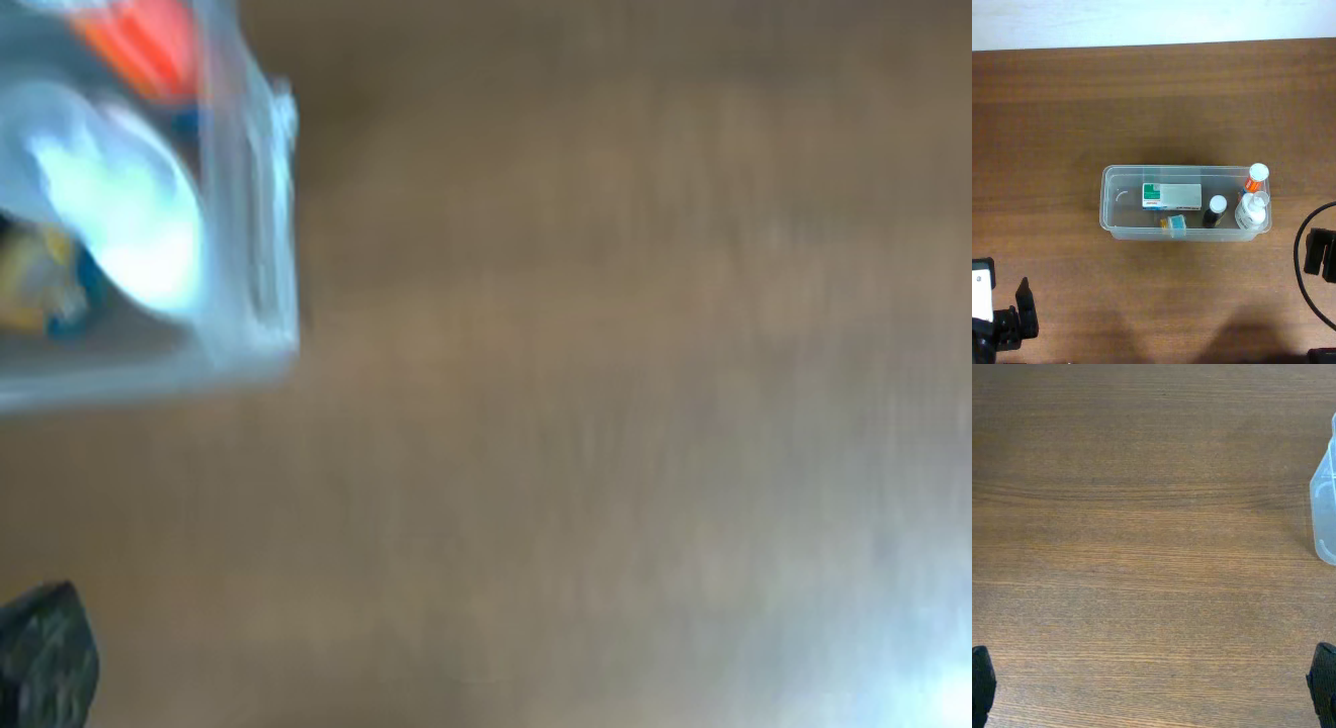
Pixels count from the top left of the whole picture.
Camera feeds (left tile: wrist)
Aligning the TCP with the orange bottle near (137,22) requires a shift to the left.
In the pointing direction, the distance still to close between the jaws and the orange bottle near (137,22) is 0.161 metres.
